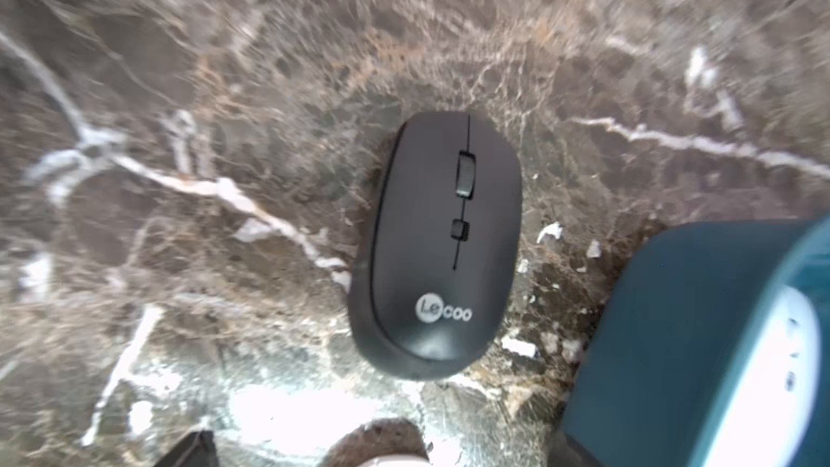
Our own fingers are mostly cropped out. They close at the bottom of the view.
- Relative to where the hand is now, is the black mouse left or right? Tell me briefly.
- Right, I think.
- Report the distance the black mouse lies ahead of the fingertips along the gripper's heading. Tell me briefly.
- Around 47 millimetres forward.
- My hand camera: how far up or down to the black mouse from my aim? Tell me briefly.
- Roughly 32 millimetres up.
